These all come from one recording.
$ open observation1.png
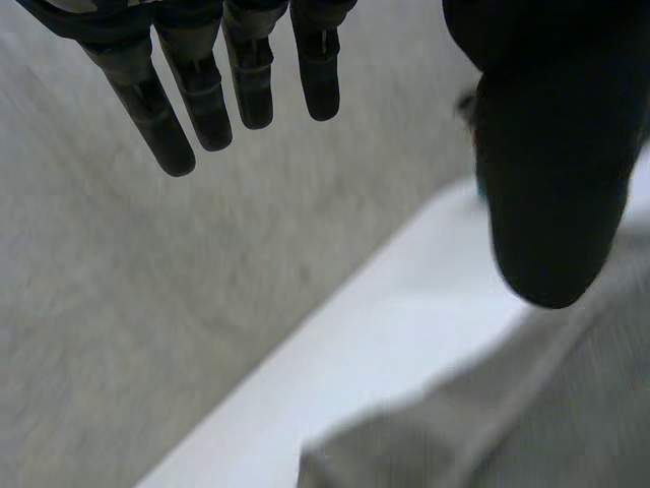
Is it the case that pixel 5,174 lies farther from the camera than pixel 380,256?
No.
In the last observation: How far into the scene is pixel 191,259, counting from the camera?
654 mm.
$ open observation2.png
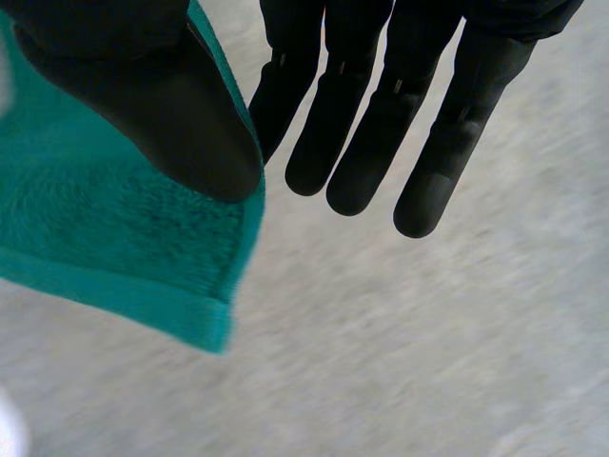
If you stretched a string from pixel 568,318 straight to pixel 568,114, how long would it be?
413 mm.
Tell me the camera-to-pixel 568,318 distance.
772 mm.
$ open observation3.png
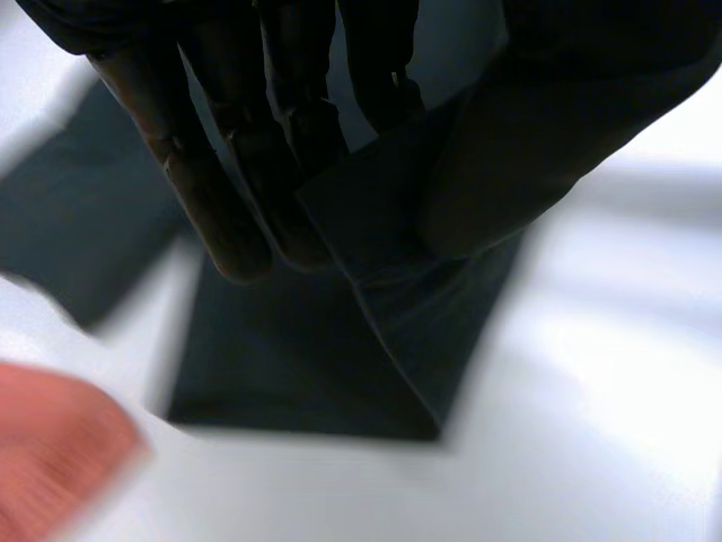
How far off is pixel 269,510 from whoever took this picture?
265 mm.
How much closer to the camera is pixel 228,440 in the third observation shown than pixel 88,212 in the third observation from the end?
299 mm.
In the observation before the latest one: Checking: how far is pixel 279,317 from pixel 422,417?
353 mm.
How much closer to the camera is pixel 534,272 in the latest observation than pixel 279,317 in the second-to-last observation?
336 mm.
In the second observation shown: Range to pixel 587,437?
819 mm.
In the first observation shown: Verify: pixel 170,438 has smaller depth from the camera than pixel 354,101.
Yes.
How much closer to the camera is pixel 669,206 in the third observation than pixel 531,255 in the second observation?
461 mm.
